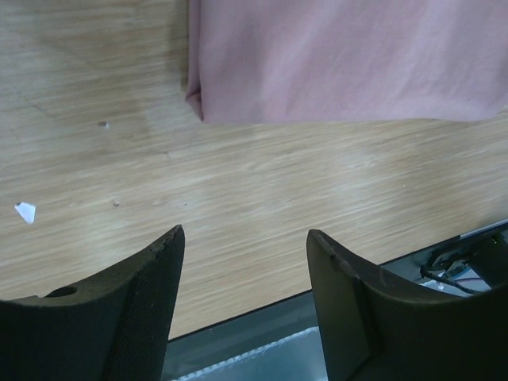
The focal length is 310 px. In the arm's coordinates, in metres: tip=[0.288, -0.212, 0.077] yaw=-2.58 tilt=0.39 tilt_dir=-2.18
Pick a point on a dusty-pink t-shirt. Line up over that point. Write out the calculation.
Dusty-pink t-shirt: at (341, 55)
Where the gripper would land: (211, 156)
Gap right in the image ≈ 0.065 m
Gap up in the image ≈ 0.061 m
Image right, in the arm's axes = (cos(yaw), sin(yaw)) = (cos(-2.58), sin(-2.58)) = (-0.846, -0.533)
Image up, in the arm's axes = (-sin(yaw), cos(yaw)) = (0.533, -0.846)
Move = gap right × image right + gap up × image up = 0.065 × (-0.846, -0.533) + 0.061 × (0.533, -0.846) = (-0.022, -0.086) m
Goal = tip + move = (0.288, -0.212) + (-0.022, -0.086) = (0.266, -0.298) m
Distance to move = √((-0.022)² + (-0.086)²) = 0.089 m
Lined up already (within 0.02 m)? 0.089 ≥ 0.02, so no
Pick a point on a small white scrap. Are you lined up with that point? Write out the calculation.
Small white scrap: at (25, 211)
Where the gripper would land: (211, 156)
Gap right in the image ≈ -0.110 m
Gap up in the image ≈ -0.013 m
Image right, in the arm's axes = (cos(yaw), sin(yaw)) = (cos(-2.58), sin(-2.58)) = (-0.846, -0.533)
Image up, in the arm's axes = (-sin(yaw), cos(yaw)) = (0.533, -0.846)
Move = gap right × image right + gap up × image up = -0.110 × (-0.846, -0.533) + (-0.013) × (0.533, -0.846) = (0.086, 0.070) m
Goal = tip + move = (0.288, -0.212) + (0.086, 0.070) = (0.374, -0.142) m
Distance to move = √(0.086² + 0.070²) = 0.111 m
Lined up (within 0.02 m)? 0.111 ≥ 0.02, so no
